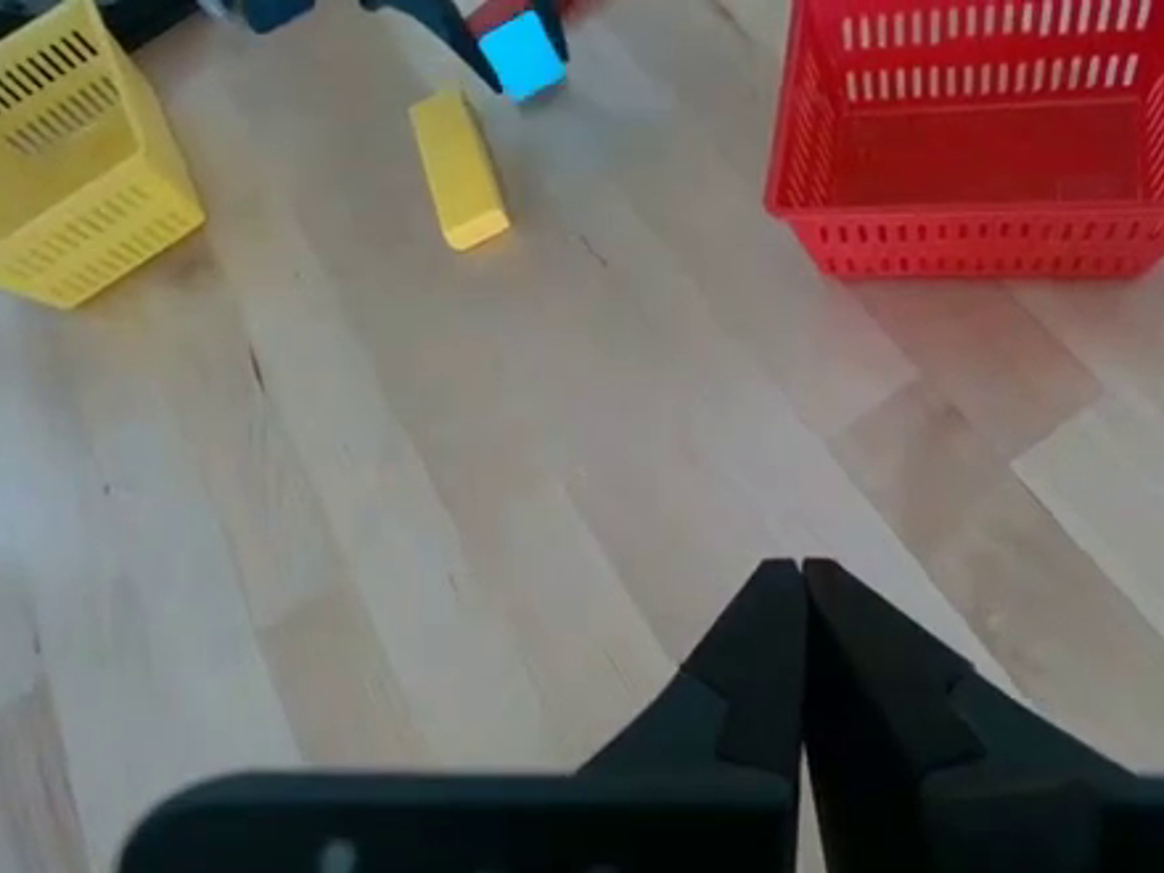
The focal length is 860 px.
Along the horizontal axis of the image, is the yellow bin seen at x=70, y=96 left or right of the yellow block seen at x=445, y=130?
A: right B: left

B

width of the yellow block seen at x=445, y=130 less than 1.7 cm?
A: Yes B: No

B

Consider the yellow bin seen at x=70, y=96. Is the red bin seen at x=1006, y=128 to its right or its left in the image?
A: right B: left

A

